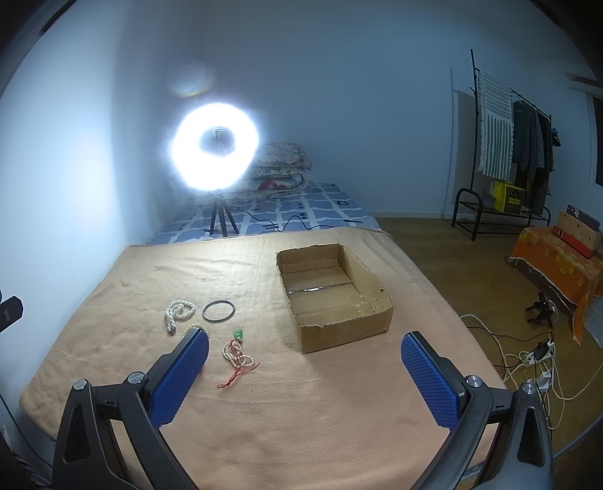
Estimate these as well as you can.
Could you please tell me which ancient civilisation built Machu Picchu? The Inca
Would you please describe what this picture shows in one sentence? A robot gripper with two fingers reaches over a cloth-covered surface holding a cardboard box and some jewellery-like items, in a room with a bright light on a tripod and a clothes rack.
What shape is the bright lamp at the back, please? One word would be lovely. Ring
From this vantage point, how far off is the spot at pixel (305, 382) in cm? 31.5
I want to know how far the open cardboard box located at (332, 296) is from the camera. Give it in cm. 48.7
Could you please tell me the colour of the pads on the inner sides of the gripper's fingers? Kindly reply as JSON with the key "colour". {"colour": "blue"}
